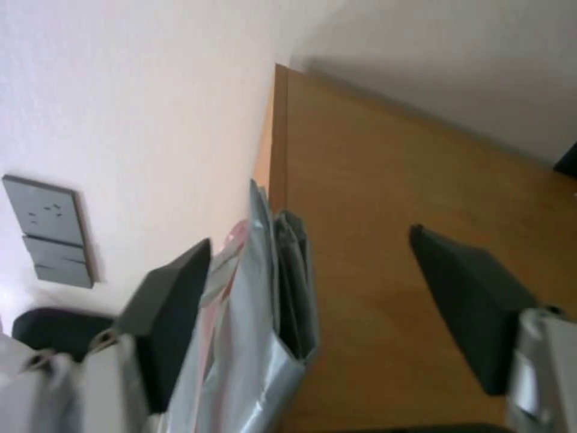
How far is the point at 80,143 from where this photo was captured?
371 mm

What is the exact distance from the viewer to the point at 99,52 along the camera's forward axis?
1.017 feet

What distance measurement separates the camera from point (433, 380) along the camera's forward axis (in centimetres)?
16.1

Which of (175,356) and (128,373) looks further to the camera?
(175,356)

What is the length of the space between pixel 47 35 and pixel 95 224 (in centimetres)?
21.4

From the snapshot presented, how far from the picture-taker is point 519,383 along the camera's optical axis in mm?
79

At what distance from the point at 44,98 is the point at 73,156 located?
61 mm

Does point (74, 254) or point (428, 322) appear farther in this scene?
point (74, 254)

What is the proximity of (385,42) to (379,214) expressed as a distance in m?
0.161

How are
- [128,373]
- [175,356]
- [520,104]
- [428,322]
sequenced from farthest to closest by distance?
[520,104]
[428,322]
[175,356]
[128,373]

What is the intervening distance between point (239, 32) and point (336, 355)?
25.6cm

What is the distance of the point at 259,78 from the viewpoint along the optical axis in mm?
325

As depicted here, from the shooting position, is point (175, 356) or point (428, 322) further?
point (428, 322)

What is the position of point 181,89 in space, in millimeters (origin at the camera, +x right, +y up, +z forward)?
(-122, 109, 332)

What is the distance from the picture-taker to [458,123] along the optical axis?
35.8 centimetres

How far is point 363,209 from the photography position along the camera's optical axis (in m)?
0.221

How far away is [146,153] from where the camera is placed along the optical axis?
0.378m

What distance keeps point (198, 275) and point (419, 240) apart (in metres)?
0.090

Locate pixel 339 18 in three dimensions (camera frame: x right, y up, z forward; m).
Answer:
(0.050, 0.149, 0.292)

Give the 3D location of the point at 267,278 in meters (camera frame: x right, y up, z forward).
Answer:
(-0.007, -0.014, 0.090)

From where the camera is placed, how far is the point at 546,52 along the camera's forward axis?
1.025 ft

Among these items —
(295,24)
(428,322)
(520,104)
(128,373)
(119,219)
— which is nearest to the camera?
(128,373)

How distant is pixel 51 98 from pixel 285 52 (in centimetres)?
27.5
